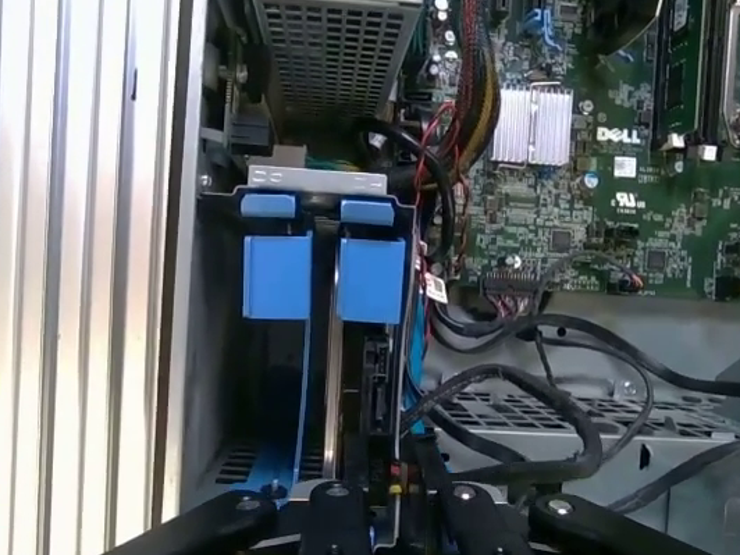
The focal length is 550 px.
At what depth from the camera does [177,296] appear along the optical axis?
0.520 ft

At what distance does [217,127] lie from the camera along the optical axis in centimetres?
18.1

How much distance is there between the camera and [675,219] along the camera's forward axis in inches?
13.03

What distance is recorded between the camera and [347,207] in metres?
0.171

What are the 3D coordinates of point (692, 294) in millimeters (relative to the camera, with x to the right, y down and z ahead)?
(191, 10, 333)

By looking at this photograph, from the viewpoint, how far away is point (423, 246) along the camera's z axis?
0.882 feet

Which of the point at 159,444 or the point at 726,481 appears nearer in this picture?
the point at 159,444

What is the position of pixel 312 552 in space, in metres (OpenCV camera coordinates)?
(-0.009, 0.042, 0.083)

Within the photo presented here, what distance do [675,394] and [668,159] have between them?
0.450ft

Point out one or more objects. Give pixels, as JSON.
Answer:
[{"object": "black wire plug", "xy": [391, 475]}]

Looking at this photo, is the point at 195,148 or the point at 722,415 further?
the point at 722,415

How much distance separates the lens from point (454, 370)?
0.328 meters

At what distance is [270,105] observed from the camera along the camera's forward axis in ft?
0.718

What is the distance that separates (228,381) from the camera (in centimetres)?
24.9

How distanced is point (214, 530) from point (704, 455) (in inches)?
8.28

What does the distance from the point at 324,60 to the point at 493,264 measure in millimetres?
158

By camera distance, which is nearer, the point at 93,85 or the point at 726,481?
the point at 726,481

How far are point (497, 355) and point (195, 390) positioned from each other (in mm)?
196
